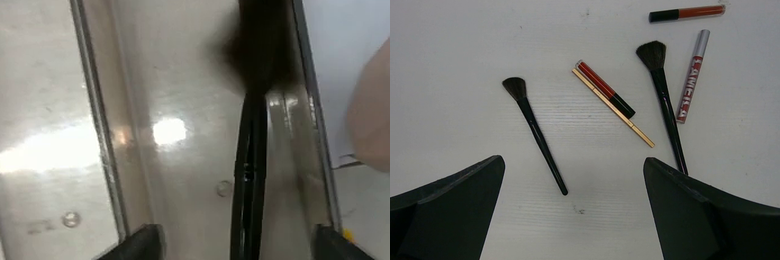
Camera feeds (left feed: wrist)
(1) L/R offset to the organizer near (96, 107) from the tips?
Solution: Left by 5.1 centimeters
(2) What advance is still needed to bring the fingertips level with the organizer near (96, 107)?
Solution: Around 4.2 centimeters
